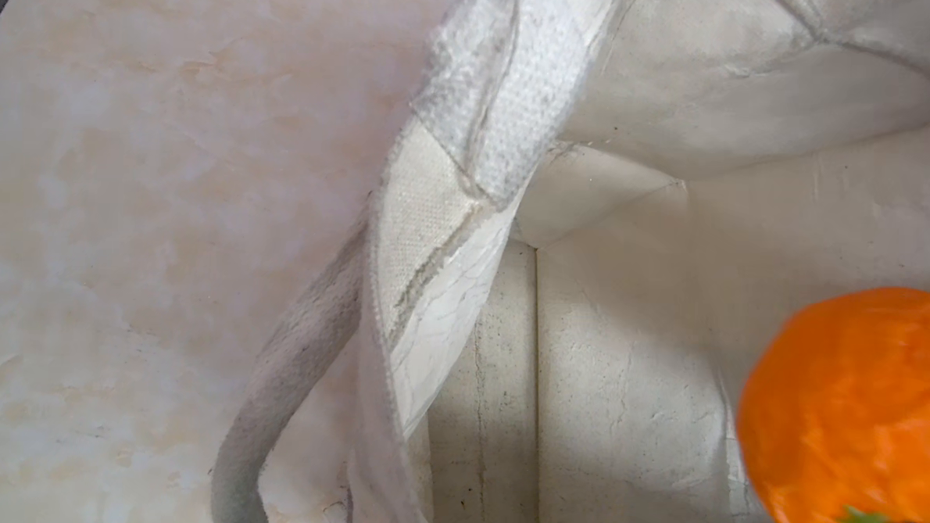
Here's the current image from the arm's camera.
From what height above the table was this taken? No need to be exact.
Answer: 13 inches
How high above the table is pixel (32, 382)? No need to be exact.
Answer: 0 inches
